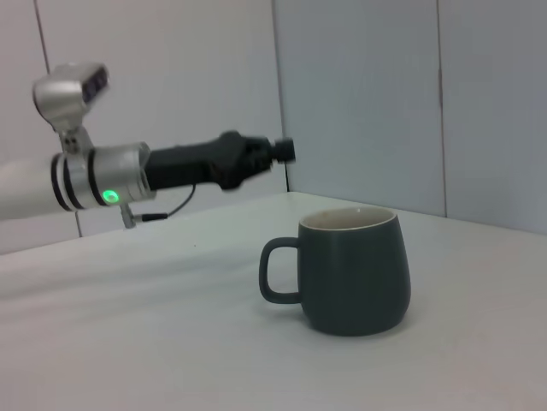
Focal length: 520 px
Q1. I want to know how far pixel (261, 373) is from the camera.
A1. Around 36.9 cm

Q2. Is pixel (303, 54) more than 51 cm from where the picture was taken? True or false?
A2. True

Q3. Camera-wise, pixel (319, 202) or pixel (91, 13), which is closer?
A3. Pixel (91, 13)

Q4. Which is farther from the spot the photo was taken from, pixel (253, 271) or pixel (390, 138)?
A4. Pixel (390, 138)

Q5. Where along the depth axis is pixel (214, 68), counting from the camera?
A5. Around 90.9 cm

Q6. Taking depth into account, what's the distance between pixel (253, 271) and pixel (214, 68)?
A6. Around 45.6 cm

